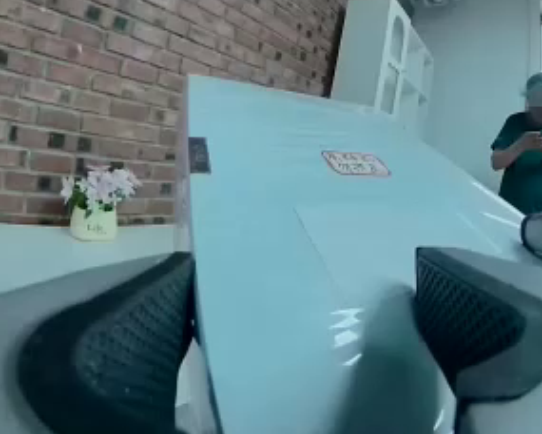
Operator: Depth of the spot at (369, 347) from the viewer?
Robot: 8.7 cm.
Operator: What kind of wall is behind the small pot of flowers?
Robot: A brick wall
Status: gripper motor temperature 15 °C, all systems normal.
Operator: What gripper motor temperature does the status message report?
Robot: 15 °C
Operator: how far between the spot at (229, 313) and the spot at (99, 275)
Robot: 3.7 cm.
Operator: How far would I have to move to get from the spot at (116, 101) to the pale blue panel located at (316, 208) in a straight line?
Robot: 80.5 cm.
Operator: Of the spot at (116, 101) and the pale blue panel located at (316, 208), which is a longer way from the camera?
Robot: The spot at (116, 101).
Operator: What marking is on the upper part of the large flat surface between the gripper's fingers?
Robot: It has a red-outlined label with characters written inside.
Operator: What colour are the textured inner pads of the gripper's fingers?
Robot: Black
